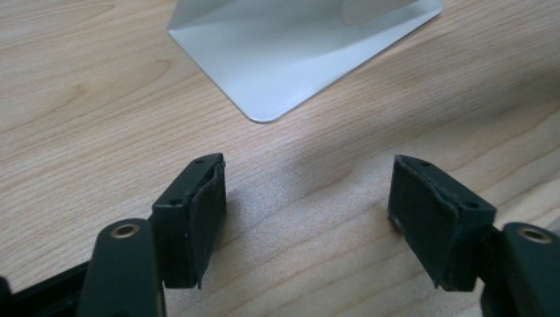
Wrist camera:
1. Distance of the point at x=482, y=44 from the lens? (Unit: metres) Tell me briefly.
It's about 0.154 meters away.
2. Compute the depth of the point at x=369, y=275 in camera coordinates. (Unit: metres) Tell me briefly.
About 0.095 meters from the camera.
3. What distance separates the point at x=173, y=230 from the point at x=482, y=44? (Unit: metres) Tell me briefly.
My estimate is 0.179 meters.
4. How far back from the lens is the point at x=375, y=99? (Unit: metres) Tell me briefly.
The point at x=375, y=99 sits about 0.134 meters away.
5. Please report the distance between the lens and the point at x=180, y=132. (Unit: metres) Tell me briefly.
I'd say 0.124 meters.
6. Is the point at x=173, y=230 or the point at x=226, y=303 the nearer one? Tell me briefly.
The point at x=173, y=230, it seems.
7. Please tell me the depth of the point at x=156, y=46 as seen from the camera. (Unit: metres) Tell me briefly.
Roughly 0.152 meters from the viewpoint.
